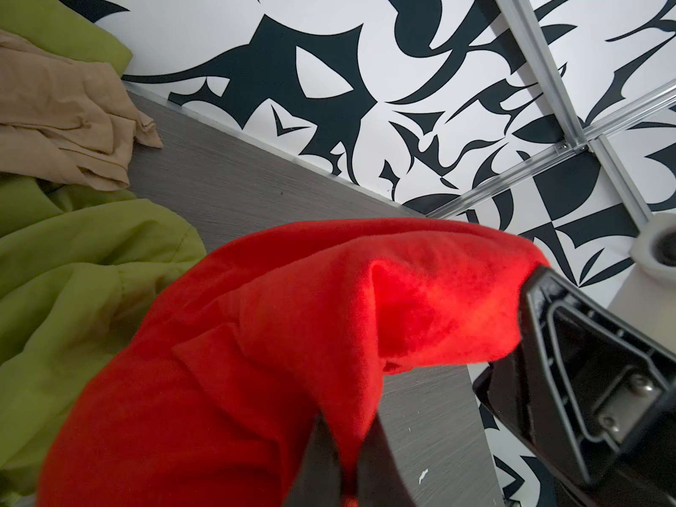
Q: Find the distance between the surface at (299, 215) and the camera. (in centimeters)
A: Approximately 54.3 centimeters
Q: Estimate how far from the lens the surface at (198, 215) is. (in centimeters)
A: Approximately 40.8 centimeters
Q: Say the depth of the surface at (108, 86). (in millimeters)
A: Approximately 328 millimeters
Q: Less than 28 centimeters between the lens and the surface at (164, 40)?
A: No
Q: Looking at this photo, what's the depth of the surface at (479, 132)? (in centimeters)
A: Approximately 65.5 centimeters
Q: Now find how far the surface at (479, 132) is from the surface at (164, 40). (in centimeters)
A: Approximately 63.2 centimeters
